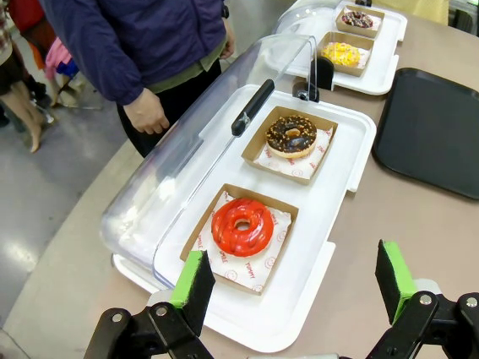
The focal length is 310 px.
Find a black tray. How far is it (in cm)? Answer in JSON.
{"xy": [434, 138], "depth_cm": 56.6}
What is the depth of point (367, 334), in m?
0.358
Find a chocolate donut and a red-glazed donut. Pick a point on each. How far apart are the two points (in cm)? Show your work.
Chocolate donut: at (291, 135), depth: about 55.2 cm
Red-glazed donut: at (239, 242), depth: about 41.8 cm
Difference across the image: about 18.1 cm
Depth difference = 55.2 - 41.8 = 13.4 cm
Total distance = sqrt(difference across the image^2 + depth difference^2) = sqrt(18.1^2 + 13.4^2) = 22.5 cm
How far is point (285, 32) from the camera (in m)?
0.642
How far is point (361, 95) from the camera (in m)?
0.651
